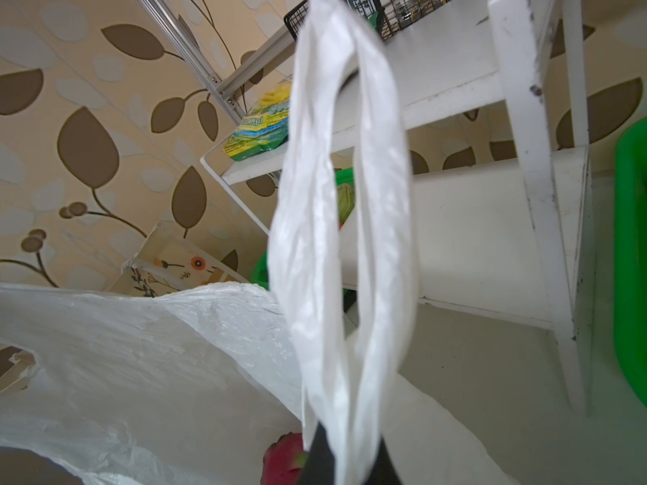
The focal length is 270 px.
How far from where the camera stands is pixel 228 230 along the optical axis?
2.671ft

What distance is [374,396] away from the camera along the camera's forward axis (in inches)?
2.70

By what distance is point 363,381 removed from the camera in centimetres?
7.0

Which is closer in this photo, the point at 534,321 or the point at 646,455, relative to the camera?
the point at 534,321

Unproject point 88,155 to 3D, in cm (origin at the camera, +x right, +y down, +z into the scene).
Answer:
(-49.1, -17.3, 61.7)

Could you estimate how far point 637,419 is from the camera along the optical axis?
0.227 meters

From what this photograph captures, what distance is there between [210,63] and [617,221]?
0.884 m

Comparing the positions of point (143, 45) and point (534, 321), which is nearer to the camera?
point (534, 321)

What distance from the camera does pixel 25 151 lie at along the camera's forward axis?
561 mm

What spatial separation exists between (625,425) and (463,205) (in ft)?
0.796

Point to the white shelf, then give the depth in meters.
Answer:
[474,235], 0.268 meters

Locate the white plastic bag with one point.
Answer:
(117, 357)

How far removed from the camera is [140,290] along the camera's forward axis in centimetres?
46.1

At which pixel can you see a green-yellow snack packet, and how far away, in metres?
(260, 125), 0.242 metres

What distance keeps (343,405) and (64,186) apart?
75.5cm

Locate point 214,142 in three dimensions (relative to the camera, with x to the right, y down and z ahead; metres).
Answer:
(-0.302, -0.266, 0.788)

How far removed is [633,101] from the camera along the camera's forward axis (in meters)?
0.337

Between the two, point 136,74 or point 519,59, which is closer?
point 519,59

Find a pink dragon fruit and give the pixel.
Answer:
(281, 460)

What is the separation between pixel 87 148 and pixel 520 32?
783 mm

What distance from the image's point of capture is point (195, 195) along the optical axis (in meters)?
0.757
